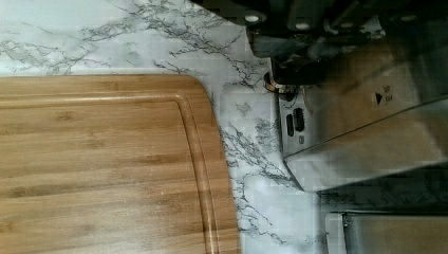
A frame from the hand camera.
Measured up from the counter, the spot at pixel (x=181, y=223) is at 0.02 metres.
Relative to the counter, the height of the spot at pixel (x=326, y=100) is 0.10 metres.
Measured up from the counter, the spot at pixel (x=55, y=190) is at 0.02 metres.
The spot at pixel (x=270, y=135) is 0.00 metres above the counter.
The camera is 0.27 metres above the counter.
